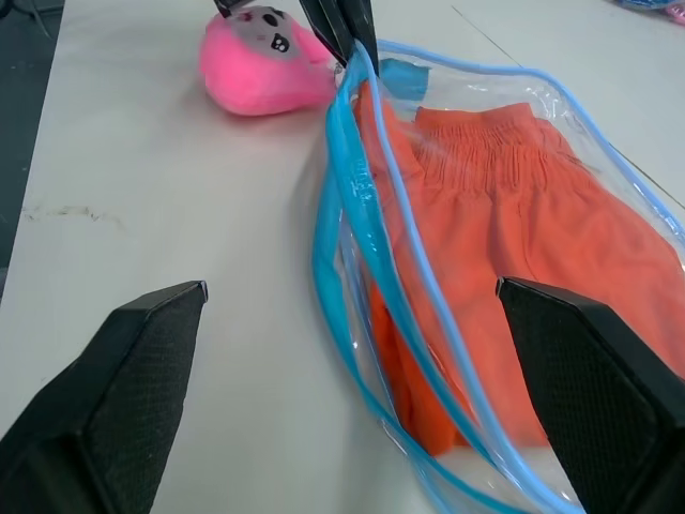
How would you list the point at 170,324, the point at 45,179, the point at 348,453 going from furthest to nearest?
1. the point at 45,179
2. the point at 348,453
3. the point at 170,324

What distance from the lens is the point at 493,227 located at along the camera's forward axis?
215mm

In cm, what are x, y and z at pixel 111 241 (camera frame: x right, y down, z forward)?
(-10.9, -0.7, 20.6)

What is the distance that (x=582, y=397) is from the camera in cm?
6.9

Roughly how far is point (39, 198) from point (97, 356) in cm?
19.8

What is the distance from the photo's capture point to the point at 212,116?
277mm

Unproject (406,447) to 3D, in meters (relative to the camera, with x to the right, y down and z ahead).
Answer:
(0.027, 0.070, 0.154)

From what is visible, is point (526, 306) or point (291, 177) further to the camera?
point (291, 177)

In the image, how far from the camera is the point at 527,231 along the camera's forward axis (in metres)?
0.217

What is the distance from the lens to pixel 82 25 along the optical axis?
337 millimetres

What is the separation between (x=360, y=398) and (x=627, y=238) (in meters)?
0.172

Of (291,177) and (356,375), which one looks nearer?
(356,375)

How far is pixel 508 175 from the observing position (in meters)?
0.243

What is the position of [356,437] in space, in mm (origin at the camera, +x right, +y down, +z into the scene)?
(9, 68, 157)

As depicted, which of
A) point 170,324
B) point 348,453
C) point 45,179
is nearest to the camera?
point 170,324

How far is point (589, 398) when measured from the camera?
67mm

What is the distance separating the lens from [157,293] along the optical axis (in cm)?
8.8

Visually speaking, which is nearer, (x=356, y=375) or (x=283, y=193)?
(x=356, y=375)

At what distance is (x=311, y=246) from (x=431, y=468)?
0.115m

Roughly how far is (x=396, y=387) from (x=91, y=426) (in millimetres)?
122

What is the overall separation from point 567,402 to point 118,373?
7.4cm

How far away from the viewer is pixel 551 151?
10.45 inches

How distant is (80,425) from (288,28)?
10.18 inches
